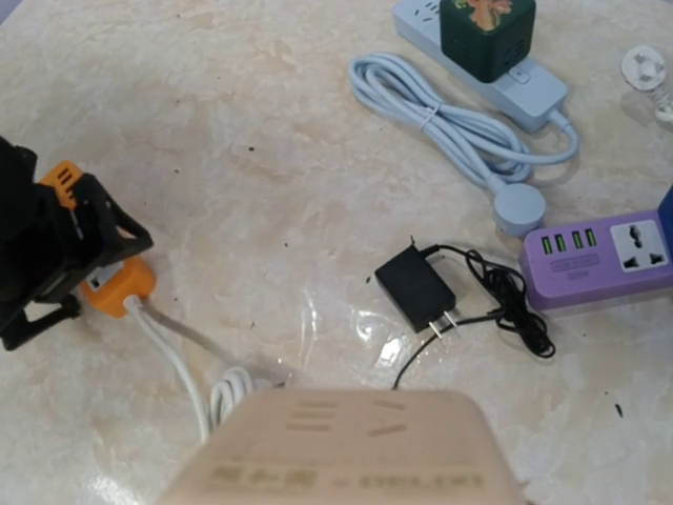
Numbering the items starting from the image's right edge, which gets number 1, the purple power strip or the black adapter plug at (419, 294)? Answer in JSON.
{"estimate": "the purple power strip"}
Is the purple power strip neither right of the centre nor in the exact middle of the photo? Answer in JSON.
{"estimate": "no"}
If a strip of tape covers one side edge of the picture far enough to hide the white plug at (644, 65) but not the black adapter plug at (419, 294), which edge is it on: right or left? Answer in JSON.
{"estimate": "right"}
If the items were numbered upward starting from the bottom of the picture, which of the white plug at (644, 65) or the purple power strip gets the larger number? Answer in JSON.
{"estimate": "the white plug"}
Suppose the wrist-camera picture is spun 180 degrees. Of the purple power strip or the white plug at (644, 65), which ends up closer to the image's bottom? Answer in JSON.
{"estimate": "the white plug"}
